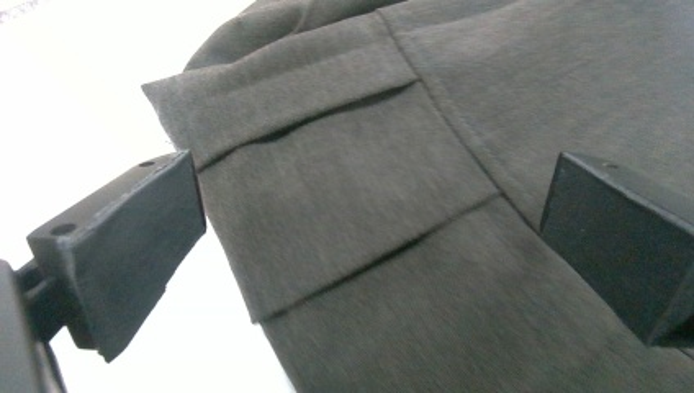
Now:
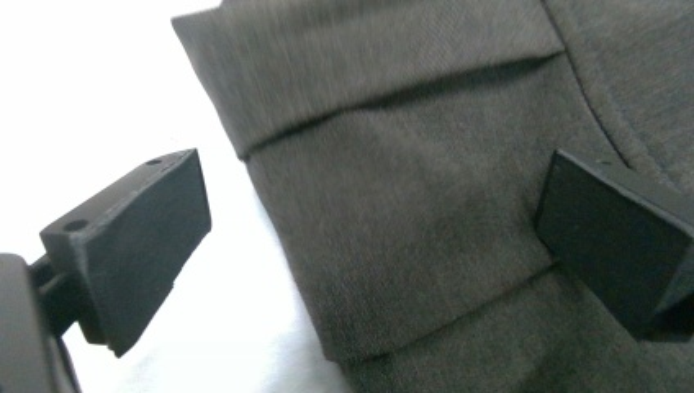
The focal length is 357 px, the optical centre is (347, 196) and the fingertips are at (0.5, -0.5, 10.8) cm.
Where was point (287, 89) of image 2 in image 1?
[216, 130]
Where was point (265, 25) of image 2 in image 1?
[203, 89]
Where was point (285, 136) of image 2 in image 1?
[216, 162]
